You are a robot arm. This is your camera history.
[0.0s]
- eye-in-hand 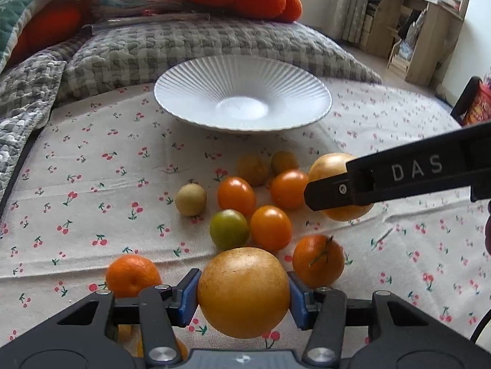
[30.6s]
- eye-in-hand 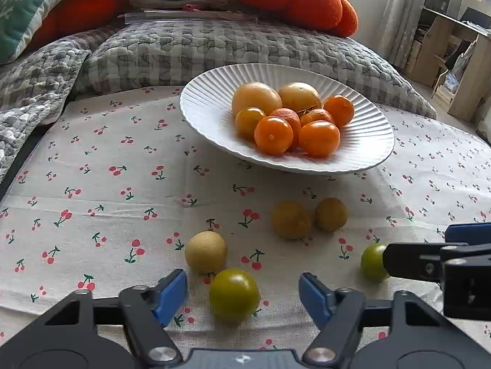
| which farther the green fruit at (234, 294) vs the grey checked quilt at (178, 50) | grey checked quilt |
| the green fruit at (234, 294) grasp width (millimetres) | 29 |
